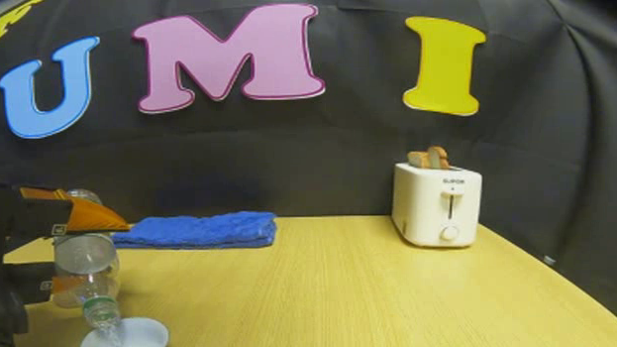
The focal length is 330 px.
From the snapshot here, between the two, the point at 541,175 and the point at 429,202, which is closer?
the point at 429,202

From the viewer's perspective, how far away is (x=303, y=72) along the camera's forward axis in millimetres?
628

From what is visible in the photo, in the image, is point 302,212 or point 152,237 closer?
point 152,237

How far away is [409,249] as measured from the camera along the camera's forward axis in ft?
1.745

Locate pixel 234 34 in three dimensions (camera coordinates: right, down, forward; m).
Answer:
(-0.147, -0.349, 0.609)

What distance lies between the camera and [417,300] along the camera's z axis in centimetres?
34.7

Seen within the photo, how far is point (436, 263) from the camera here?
46.4 centimetres

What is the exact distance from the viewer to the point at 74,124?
0.609 meters

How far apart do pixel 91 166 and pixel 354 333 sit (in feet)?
2.342

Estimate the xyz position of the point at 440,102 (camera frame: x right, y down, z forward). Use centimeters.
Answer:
(28.0, -18.9, 63.6)

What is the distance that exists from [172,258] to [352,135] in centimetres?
45.4

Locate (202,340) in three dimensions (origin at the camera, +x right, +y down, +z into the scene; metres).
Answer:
(-0.113, 0.193, 0.274)

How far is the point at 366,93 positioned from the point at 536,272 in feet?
1.628

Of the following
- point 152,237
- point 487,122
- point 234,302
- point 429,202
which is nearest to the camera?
point 234,302

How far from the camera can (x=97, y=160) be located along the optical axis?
64.4cm

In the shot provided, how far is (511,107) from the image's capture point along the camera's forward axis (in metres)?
0.622

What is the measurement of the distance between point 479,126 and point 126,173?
81.4 centimetres

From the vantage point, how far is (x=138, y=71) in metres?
0.607

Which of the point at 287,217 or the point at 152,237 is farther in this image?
the point at 287,217

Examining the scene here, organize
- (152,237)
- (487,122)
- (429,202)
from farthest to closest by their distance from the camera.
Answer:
(487,122), (152,237), (429,202)

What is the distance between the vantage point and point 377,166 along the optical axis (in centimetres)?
69.4

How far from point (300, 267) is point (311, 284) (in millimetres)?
61

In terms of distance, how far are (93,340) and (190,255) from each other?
326 mm
